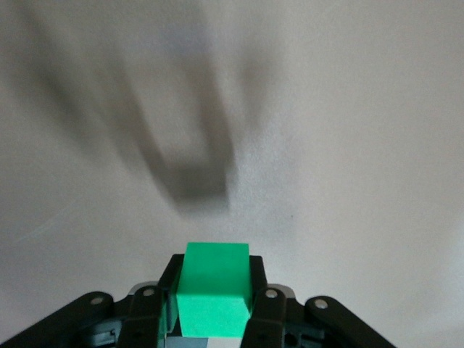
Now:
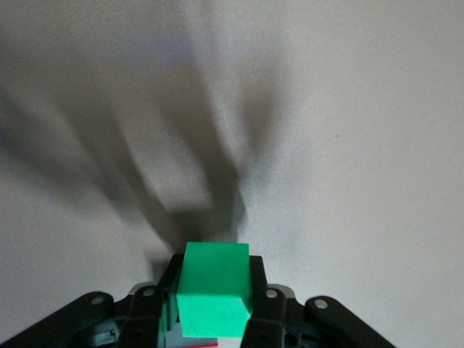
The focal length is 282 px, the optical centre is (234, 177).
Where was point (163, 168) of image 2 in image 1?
[177, 232]
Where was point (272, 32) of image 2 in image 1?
[246, 165]
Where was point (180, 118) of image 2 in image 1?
[190, 206]
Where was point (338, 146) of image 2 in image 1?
[292, 222]
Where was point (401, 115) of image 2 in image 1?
[333, 205]
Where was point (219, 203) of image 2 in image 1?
hidden
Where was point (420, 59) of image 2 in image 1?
[340, 177]
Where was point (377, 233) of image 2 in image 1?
[328, 276]
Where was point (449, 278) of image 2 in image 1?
[394, 311]
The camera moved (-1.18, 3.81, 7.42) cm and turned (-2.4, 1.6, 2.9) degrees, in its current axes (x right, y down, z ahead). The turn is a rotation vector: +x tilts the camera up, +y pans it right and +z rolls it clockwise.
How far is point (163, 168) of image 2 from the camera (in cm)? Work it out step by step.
Same point in image 1: (177, 232)
Lens distortion: small
Corrected for the turn = (177, 232) rotated by (2.4, -1.6, -2.9) degrees = (172, 223)
Parallax in y = 223 − 168 = 55 px
Pixels from centre = 223 − 177 = 46 px
Depth = (focal length × move down − pixels from centre × move ahead) ÷ parallax = (282 × 3.81 − 46 × 7.42) ÷ 55 = (1074.42 − 341.32) ÷ 55 = 733.1 ÷ 55 = 13.3 cm
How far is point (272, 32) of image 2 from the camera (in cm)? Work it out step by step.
Same point in image 1: (246, 165)
Lens distortion: small
Corrected for the turn = (246, 165) rotated by (2.4, -1.6, -2.9) degrees = (237, 153)
Parallax in y = 153 − 32 = 121 px
Pixels from centre = 153 − 177 = -24 px
Depth = (focal length × move down − pixels from centre × move ahead) ÷ parallax = (282 × 3.81 − (-24) × 7.42) ÷ 121 = (1074.42 − (-178.08)) ÷ 121 = 1252.5 ÷ 121 = 10.4 cm
